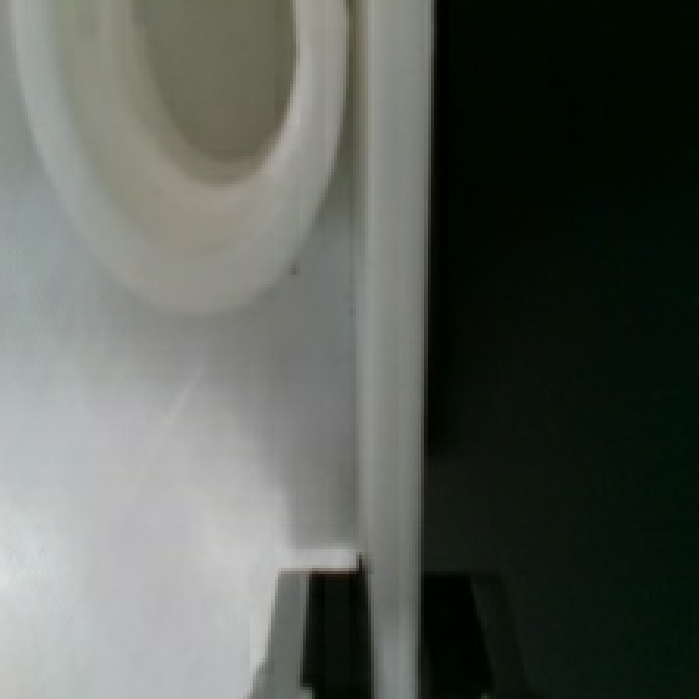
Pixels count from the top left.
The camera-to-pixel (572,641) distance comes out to 0.130 metres.
